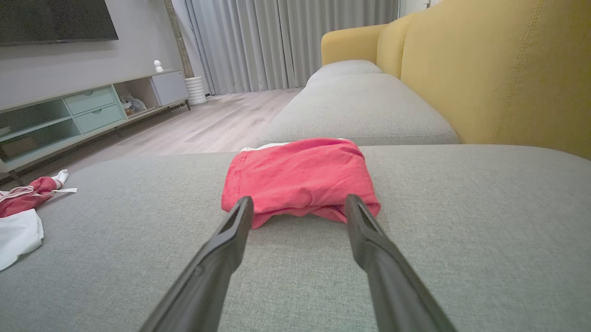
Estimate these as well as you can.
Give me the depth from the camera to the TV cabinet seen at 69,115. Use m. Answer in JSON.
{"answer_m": 1.64}
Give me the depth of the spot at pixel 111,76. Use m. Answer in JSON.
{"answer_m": 2.25}
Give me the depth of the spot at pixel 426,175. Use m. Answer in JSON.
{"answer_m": 0.30}
